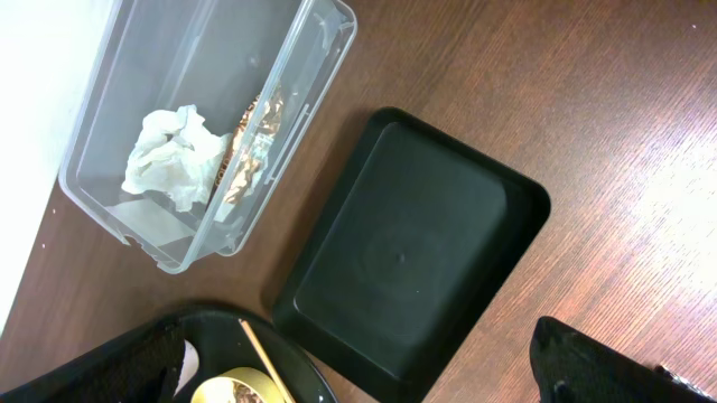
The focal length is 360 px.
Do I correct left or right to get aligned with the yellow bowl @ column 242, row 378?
left
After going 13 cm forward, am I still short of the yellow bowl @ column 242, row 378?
Yep
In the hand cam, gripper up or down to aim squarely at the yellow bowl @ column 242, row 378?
down
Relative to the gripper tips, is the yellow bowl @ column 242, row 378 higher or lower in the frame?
Lower
